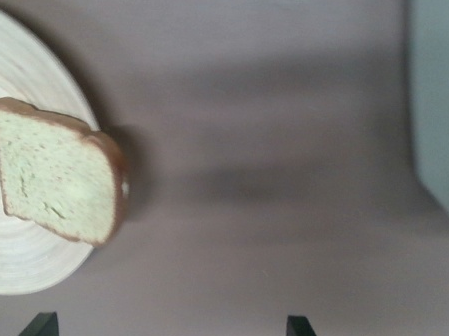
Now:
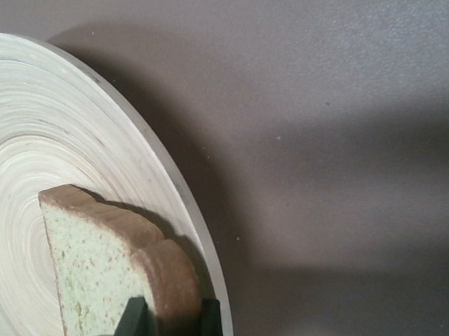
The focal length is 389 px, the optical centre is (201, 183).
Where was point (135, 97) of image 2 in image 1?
[39, 39]
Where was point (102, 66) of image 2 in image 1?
[13, 15]
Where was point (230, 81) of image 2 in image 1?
[103, 38]
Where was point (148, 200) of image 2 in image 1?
[56, 105]
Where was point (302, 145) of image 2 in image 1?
[143, 77]
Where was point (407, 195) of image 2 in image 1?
[191, 104]
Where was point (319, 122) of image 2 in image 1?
[151, 65]
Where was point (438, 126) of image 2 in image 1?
[203, 72]
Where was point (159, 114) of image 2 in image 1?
[57, 52]
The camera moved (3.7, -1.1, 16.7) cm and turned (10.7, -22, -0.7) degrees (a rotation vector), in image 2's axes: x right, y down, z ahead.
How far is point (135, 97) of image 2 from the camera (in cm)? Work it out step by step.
In image 1: (39, 39)
Lens distortion: small
With the camera's turn undone = (39, 39) rotated by (-10.7, 22, 0.7) degrees = (202, 124)
Parallax in x = 202 − 135 = 67 px
Pixels from centre = 202 − 201 = 1 px
Depth = (focal length × move right − pixels from centre × move ahead) / parallax = (389 × 3.7 − 1 × 16.7) / 67 = (1439.3 − 16.7) / 67 = 1422.6 / 67 = 21.2 cm
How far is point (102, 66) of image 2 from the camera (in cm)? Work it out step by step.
In image 1: (13, 15)
Lens distortion: small
With the camera's turn undone = (13, 15) rotated by (-10.7, 22, 0.7) degrees = (182, 107)
Parallax in x = 182 − 102 = 80 px
Pixels from centre = 182 − 201 = -19 px
Depth = (focal length × move right − pixels from centre × move ahead) / parallax = (389 × 3.7 − (-19) × 16.7) / 80 = (1439.3 − (-317.3)) / 80 = 1756.6 / 80 = 22.0 cm
